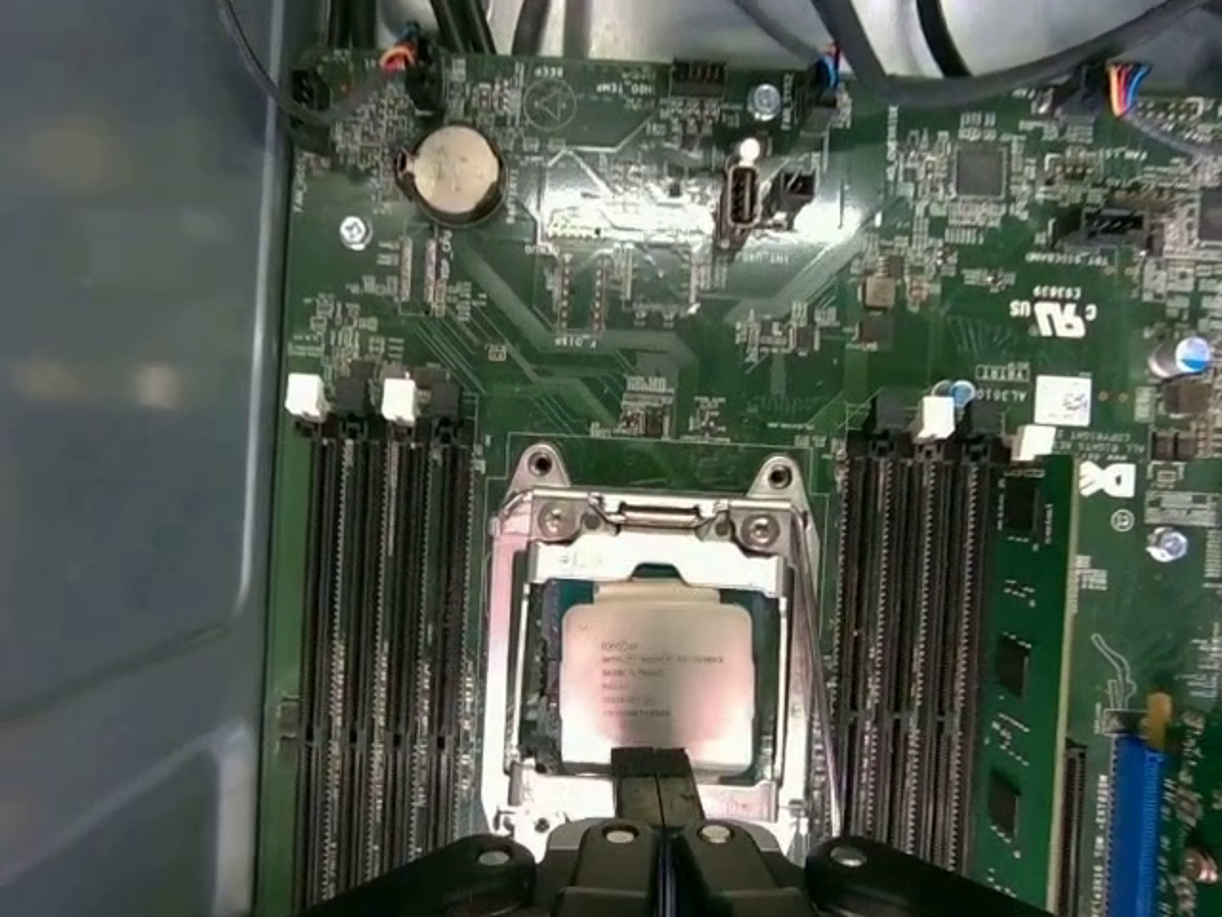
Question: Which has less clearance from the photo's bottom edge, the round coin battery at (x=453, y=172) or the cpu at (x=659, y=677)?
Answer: The cpu

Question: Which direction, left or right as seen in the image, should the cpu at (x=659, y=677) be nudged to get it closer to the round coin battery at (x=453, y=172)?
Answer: Left

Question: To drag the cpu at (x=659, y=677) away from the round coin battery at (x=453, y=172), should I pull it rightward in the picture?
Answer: Yes

